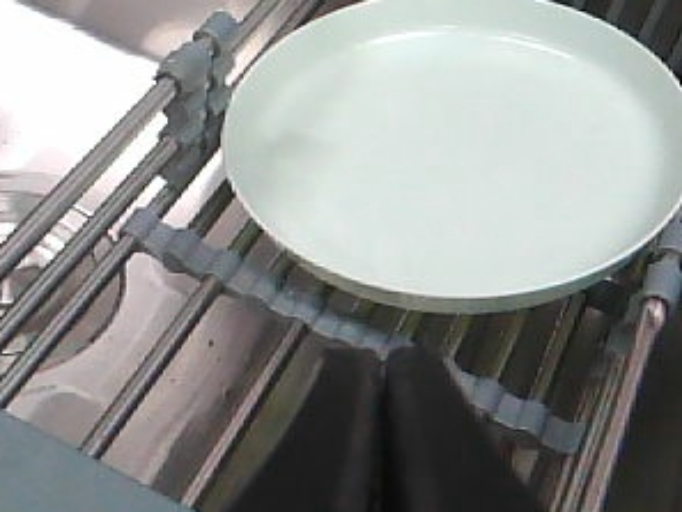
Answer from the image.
Answer this for the image: the spot at pixel column 609, row 281 closer to the camera than the spot at pixel column 72, row 148?
[A] No
[B] Yes
B
Can you estimate how far the spot at pixel column 283, row 152 is from the spot at pixel column 194, row 492?
[A] 5.6 in
[B] 10.0 in
A
What's the spatial distance between the spot at pixel column 522, row 106 and the spot at pixel column 72, row 148?
[A] 2.5 in
[B] 5.1 in
[C] 10.5 in
C
Tell me the distance between the camera and the spot at pixel column 283, row 152.
[A] 27.3 in
[B] 17.7 in
B
Work out how far the spot at pixel column 194, row 492 is from the camera's viewpoint.
[A] 14.4 in
[B] 6.8 in
A
how about the spot at pixel column 223, row 481, is it farther than 22 in from the camera
[A] No
[B] Yes
A
